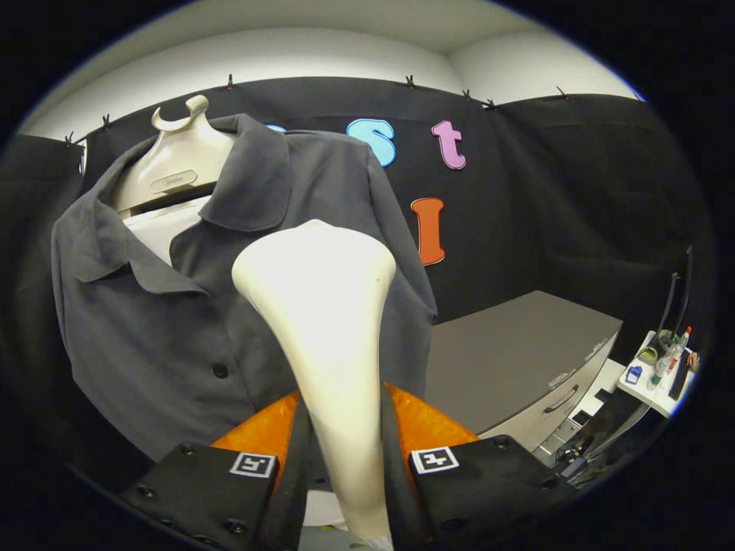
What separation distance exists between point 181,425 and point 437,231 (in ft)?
3.688

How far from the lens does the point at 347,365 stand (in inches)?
4.49

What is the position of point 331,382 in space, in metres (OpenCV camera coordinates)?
(-0.016, 0.057, 0.110)

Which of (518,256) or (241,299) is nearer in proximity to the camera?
(241,299)

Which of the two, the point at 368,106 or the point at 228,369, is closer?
the point at 228,369

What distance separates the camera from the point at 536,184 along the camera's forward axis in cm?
109.3

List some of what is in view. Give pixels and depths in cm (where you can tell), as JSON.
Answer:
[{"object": "cream mannequin hanger", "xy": [176, 159]}, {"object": "dark grey button shirt", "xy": [164, 328], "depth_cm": 18.3}, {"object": "small white table", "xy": [661, 392]}, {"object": "cream garment steamer", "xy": [325, 321], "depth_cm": 11.9}]

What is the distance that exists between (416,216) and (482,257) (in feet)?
1.532

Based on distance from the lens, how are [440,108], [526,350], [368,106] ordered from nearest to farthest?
[526,350], [368,106], [440,108]

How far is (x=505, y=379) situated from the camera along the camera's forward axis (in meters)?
0.345

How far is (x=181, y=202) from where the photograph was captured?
19.8cm

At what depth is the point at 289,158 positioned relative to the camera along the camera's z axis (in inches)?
8.79

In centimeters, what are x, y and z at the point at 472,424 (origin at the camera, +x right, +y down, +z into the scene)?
(14.7, 22.6, 27.1)

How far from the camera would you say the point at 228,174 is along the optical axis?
18.1 centimetres

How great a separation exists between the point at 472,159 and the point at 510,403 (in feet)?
4.150

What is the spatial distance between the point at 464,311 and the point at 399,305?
1096 millimetres

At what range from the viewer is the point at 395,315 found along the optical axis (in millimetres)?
269

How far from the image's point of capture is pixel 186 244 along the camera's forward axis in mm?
190
